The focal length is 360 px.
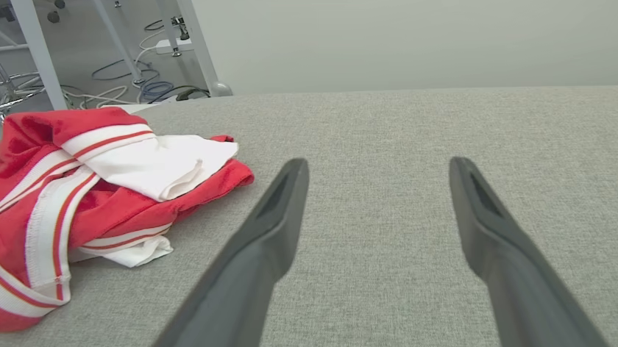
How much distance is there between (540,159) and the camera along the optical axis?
0.294m

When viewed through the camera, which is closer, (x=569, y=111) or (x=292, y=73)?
(x=569, y=111)

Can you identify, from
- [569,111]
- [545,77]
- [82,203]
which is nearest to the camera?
[82,203]

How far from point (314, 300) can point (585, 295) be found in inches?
6.76

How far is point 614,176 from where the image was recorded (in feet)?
0.871

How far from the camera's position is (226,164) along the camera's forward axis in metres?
0.324

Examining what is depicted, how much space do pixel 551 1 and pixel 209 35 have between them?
62.5 centimetres

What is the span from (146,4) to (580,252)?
283.8cm

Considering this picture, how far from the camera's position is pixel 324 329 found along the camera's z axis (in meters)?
0.228

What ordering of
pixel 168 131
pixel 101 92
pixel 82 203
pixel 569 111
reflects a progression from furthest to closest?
1. pixel 101 92
2. pixel 168 131
3. pixel 569 111
4. pixel 82 203

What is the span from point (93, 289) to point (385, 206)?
0.222 meters

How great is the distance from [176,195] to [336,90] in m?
0.506

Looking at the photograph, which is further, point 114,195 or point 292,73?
point 292,73

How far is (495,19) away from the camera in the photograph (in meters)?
0.559

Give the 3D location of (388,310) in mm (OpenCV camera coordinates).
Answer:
(50, 86, 227)

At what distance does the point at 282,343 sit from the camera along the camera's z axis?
22.8 centimetres

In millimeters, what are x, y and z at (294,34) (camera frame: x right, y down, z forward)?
(-27, -263, 673)

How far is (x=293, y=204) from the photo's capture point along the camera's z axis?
0.091 metres

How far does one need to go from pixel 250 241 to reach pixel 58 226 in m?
0.234

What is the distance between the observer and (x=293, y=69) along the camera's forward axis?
726mm

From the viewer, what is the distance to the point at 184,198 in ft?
0.929

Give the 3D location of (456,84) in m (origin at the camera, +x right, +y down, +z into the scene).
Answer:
(0.286, -0.174, 0.658)

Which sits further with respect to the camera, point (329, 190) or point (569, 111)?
point (569, 111)
